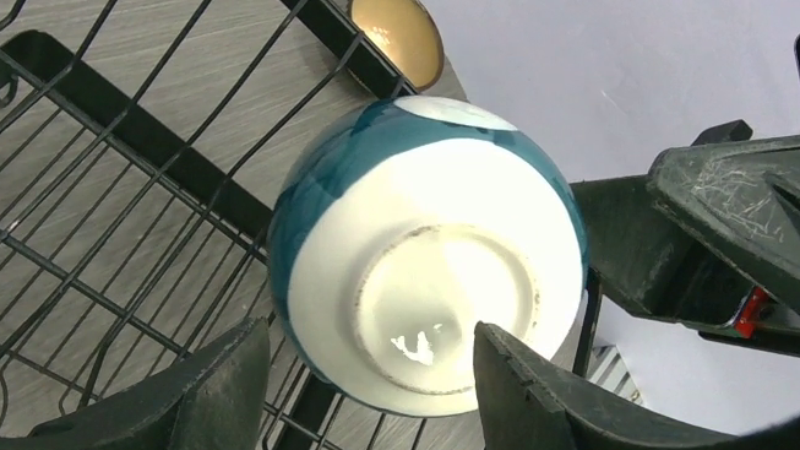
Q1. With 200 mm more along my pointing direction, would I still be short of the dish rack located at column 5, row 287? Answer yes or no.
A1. No.

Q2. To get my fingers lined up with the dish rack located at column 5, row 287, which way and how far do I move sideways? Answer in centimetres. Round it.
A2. 23 to the left

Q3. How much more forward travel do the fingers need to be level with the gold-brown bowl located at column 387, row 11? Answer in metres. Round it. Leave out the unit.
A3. 0.44

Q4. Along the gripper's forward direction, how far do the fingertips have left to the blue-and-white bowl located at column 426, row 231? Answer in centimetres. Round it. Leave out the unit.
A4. 2

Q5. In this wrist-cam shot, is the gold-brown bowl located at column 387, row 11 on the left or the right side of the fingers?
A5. right

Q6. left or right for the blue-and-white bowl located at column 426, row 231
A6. right

